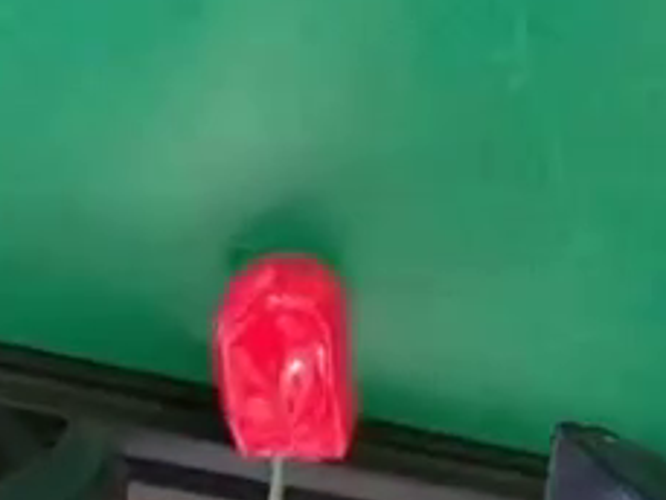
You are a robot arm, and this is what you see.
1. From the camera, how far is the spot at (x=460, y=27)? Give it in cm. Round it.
That's 18 centimeters.
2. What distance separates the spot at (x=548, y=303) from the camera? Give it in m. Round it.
The camera is 0.21 meters from the spot at (x=548, y=303).
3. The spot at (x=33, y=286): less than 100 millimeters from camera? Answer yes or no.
no
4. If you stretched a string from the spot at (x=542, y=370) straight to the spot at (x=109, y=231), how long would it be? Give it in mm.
The distance is about 100 millimeters.
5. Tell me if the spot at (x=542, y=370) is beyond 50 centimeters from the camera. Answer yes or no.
no
